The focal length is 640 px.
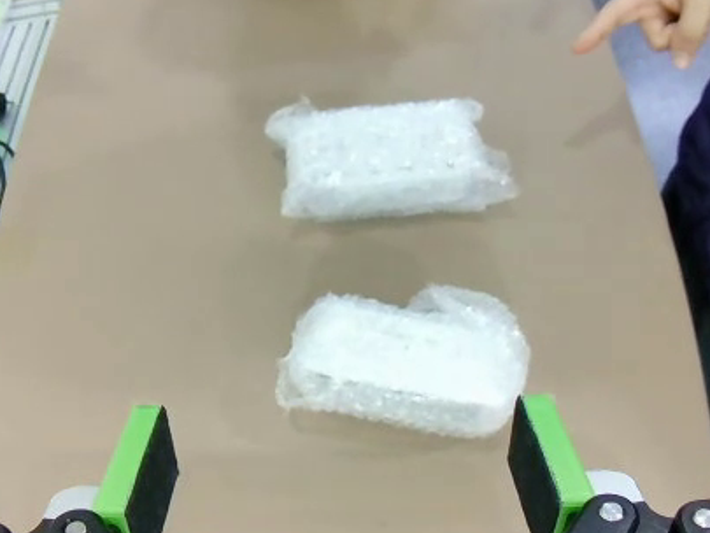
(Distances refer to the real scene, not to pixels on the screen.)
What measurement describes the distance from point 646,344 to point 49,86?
0.610 m

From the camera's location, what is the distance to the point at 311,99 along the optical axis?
571 mm

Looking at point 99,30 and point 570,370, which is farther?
point 99,30

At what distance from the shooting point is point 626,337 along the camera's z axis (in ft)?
1.533

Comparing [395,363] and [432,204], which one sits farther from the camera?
[432,204]

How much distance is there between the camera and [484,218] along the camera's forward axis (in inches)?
20.26

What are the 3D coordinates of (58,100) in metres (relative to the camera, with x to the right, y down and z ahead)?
(-0.299, -0.165, 0.582)

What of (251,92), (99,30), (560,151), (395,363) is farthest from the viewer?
(99,30)

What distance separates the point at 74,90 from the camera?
58.7 cm

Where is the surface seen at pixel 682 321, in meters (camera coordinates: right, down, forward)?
(0.265, 0.047, 0.470)

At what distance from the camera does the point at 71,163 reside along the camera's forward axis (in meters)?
0.549

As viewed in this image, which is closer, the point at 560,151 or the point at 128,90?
the point at 560,151

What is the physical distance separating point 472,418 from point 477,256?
0.159m

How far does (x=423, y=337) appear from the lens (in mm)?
391

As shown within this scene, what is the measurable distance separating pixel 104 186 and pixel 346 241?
223mm

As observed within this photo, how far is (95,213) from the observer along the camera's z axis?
0.525 meters

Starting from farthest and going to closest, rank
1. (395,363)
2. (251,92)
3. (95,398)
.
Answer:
(251,92) → (95,398) → (395,363)

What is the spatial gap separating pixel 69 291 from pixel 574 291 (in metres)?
0.409

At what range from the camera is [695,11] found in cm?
41.0

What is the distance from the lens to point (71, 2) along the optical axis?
25.50 inches

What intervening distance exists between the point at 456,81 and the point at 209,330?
31.9cm

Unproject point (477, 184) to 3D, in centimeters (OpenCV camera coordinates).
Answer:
(9.3, -6.1, 47.6)

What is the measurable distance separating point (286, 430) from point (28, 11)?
0.780m
